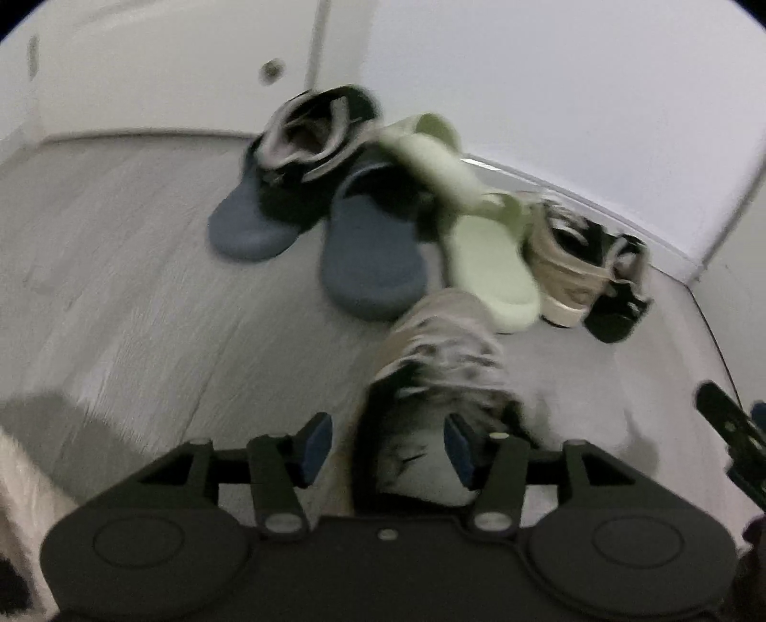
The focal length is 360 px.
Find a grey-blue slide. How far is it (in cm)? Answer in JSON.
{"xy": [373, 275], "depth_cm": 31.3}
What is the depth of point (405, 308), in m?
0.312
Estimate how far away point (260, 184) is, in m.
0.295
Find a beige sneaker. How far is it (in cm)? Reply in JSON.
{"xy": [570, 251], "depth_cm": 33.0}
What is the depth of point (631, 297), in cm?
33.1
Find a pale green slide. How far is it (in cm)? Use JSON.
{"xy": [482, 223], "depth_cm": 40.8}
